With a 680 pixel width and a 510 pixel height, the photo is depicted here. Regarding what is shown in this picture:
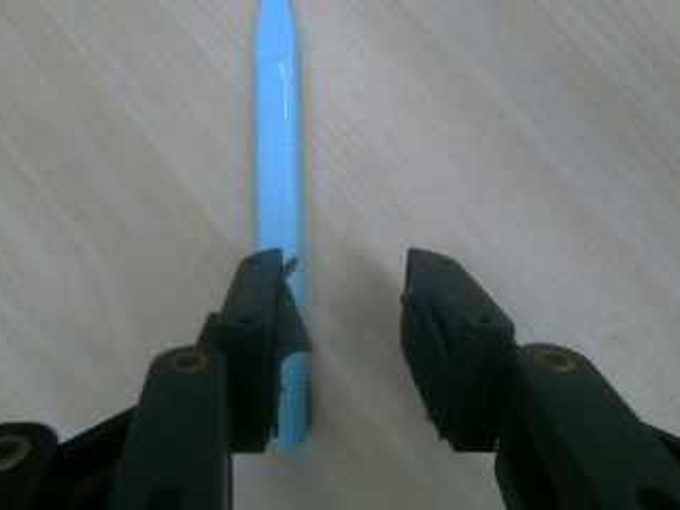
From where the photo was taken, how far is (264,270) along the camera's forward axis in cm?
8.7

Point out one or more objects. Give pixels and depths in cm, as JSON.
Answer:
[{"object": "handle", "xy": [279, 137], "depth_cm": 12.3}]

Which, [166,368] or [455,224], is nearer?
[166,368]

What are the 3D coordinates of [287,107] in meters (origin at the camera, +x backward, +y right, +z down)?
(-0.124, -0.014, -0.040)

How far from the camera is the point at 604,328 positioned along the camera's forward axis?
12.8 centimetres

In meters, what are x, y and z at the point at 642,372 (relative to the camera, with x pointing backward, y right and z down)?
(-0.127, 0.079, 0.031)

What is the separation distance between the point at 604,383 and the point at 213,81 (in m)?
0.120

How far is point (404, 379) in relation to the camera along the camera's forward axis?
127mm

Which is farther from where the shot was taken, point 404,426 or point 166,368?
point 404,426

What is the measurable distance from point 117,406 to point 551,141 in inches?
5.59

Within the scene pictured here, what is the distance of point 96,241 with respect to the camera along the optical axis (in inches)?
5.08

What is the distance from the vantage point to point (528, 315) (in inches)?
5.05

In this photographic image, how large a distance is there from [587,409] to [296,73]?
0.105m

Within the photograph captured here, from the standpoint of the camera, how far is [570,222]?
0.130 m

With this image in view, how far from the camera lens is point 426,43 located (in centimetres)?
13.3

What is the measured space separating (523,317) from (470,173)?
0.042m

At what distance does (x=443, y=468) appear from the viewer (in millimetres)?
126
